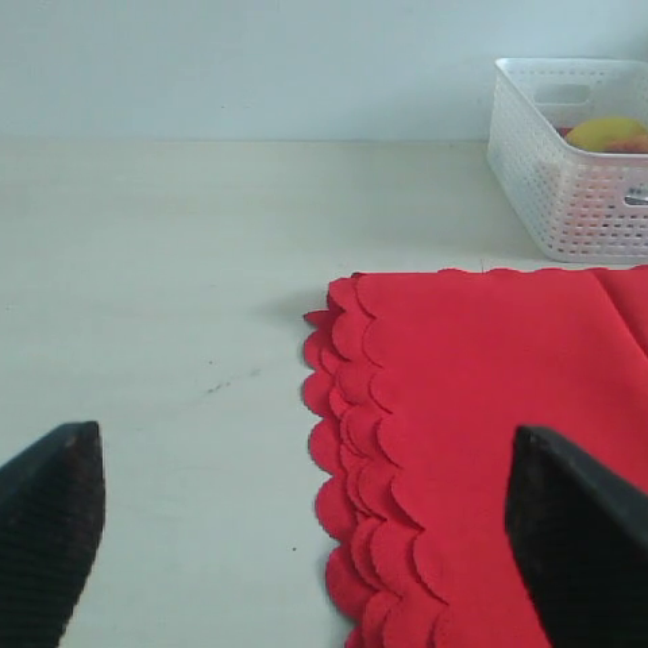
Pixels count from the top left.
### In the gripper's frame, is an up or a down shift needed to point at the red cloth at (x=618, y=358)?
down

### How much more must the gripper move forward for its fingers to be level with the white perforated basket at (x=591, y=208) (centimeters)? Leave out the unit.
34.9

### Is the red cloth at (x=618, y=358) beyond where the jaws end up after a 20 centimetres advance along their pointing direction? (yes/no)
Yes.

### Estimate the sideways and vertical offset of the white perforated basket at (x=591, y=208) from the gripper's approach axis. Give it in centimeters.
19.5 to the right; 3.4 down

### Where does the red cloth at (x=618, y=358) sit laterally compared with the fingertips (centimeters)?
17.9 to the right

